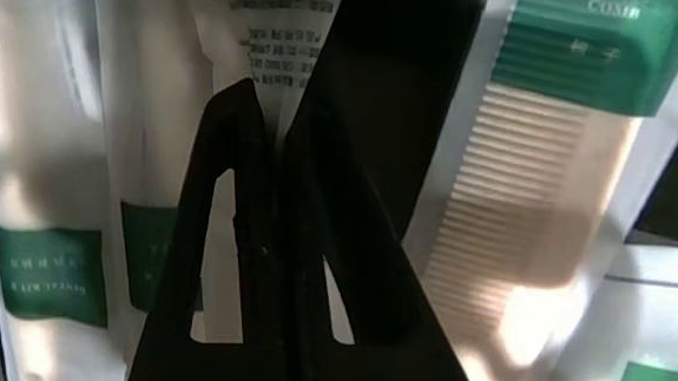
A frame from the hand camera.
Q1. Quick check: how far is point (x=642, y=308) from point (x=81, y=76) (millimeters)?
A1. 121 mm.

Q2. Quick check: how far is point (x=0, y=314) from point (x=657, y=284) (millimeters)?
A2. 149 mm.

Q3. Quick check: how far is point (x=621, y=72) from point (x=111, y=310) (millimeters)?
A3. 119 mm.

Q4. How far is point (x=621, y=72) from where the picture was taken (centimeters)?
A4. 13.9 cm.

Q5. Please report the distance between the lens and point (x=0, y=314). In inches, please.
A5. 7.3 in.

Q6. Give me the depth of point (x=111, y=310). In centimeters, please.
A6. 17.8 cm.

